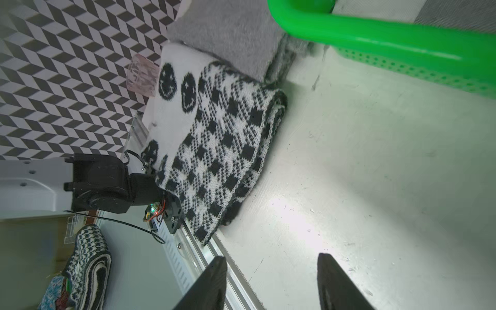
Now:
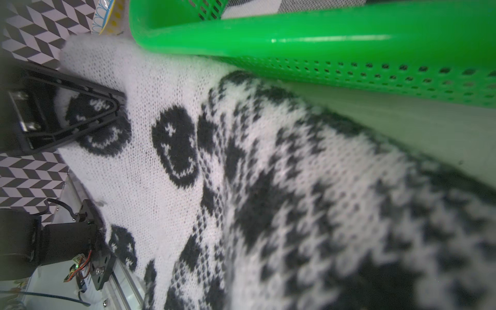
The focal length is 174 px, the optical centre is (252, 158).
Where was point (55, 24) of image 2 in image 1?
out of view
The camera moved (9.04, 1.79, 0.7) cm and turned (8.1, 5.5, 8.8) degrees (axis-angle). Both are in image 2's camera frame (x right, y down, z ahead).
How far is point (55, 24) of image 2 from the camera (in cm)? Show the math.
Match in image 1: out of view, so can't triangulate
Depth ~ 40.7 cm
